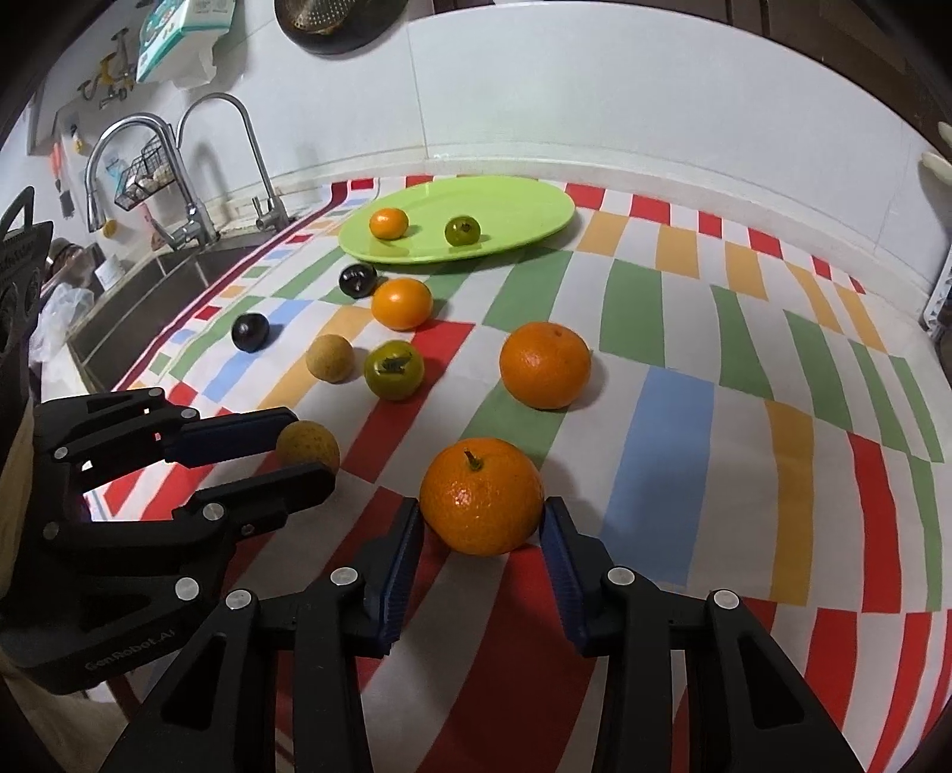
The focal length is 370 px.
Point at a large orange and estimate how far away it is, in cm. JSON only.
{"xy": [481, 489], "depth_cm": 10.7}
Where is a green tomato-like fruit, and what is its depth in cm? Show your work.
Position in the image: (394, 366)
Edges: (369, 388), (420, 354)
Apparent size = √((420 - 369)² + (388 - 354)²) = 61 px
Real size ≈ 2.9 cm
Distance from the camera = focal length × real size / apparent size = 370 × 2.9 / 61 = 17.6 cm
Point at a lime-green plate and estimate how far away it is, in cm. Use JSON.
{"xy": [513, 210], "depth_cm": 31.3}
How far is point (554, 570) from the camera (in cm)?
9.7
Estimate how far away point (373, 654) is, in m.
0.06
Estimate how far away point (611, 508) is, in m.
0.13
